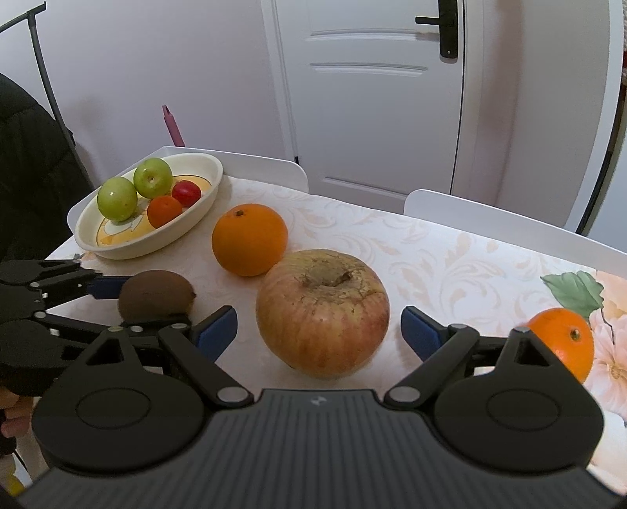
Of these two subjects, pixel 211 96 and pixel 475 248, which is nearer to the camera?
pixel 475 248

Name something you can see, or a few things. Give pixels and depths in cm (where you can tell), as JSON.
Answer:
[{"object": "floral tablecloth", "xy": [451, 266], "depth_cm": 21.6}, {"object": "small orange", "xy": [562, 341]}, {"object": "large yellow-red apple", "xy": [321, 311], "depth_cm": 11.2}]

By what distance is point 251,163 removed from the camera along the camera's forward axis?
32.8 cm

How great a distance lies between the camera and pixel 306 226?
0.271 m

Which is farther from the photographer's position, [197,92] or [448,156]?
[448,156]

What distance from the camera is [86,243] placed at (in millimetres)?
252

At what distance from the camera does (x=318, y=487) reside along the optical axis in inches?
1.30

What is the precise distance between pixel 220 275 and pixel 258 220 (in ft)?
0.207

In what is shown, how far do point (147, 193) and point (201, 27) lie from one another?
0.870 meters

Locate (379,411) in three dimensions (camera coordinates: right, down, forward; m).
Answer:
(0.013, 0.035, 0.052)

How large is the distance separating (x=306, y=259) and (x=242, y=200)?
0.206 metres

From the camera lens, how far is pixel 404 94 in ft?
3.181

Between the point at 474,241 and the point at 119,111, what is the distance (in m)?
0.932

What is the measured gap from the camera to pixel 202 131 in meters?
0.977

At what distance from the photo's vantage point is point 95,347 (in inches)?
2.55

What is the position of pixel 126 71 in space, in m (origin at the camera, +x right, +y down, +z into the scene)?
(-0.571, -0.508, 0.628)

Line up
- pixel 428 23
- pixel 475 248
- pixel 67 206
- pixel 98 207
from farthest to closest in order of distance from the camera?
pixel 428 23 → pixel 67 206 → pixel 98 207 → pixel 475 248

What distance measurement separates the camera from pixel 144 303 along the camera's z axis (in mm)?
171
